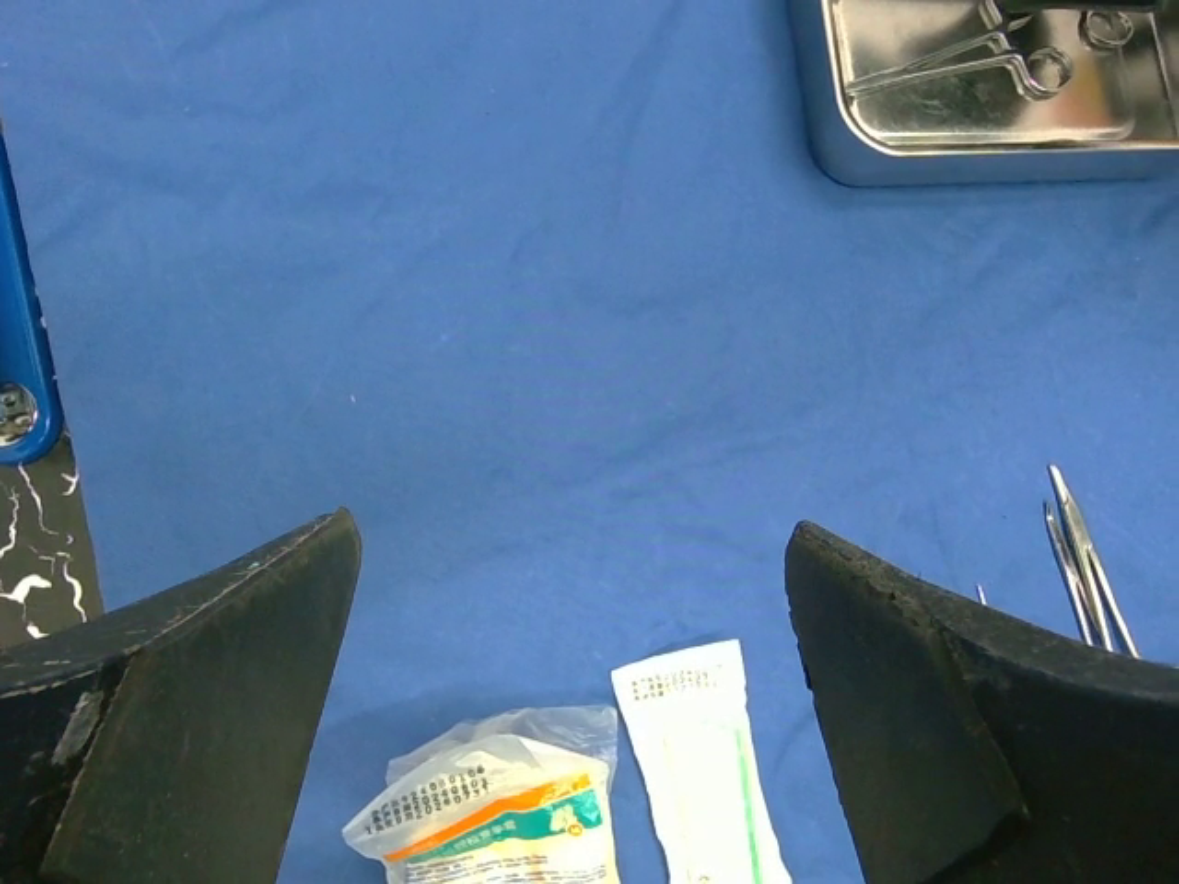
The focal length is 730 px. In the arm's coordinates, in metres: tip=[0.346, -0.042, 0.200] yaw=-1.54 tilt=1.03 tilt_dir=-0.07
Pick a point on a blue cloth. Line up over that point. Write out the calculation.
Blue cloth: at (505, 277)
Going straight down, the gripper lands at: (511, 548)
Offset right in the image: about -0.004 m
Offset up in the image: about 0.128 m
Image right, in the arm's axes = (cos(yaw), sin(yaw)) = (cos(-1.54), sin(-1.54)) = (0.031, -1.000)
Image up, in the arm's axes = (-sin(yaw), cos(yaw)) = (1.000, 0.031)
Move = offset right * image right + offset up * image up = -0.004 * (0.031, -1.000) + 0.128 * (1.000, 0.031) = (0.128, 0.008) m
New position = tip + move = (0.346, -0.042) + (0.128, 0.008) = (0.474, -0.034) m
Distance to move = sqrt(0.128^2 + 0.008^2) = 0.128 m
Lined up before moving (within 0.02 m)? 0.128 >= 0.02, so no
